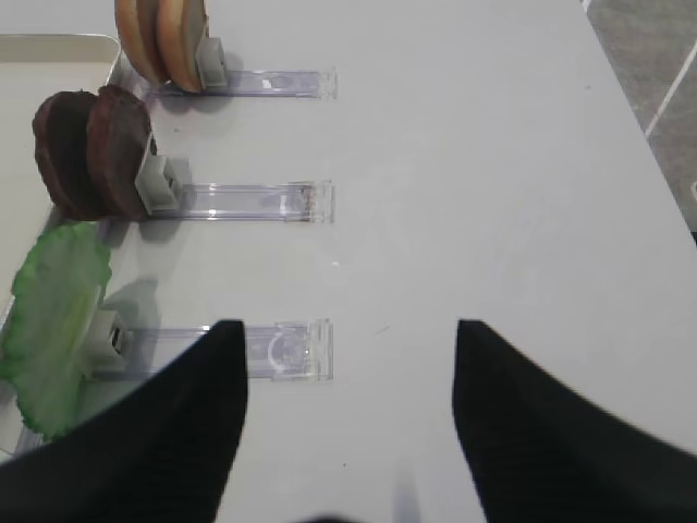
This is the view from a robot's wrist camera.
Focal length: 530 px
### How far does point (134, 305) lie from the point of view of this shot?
13.2 in

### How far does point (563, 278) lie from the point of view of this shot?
14.5 in

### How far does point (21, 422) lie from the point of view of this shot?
11.3 in

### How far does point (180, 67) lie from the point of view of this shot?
16.1 in

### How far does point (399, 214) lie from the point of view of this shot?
15.5 in

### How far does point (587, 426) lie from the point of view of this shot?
3.0 in

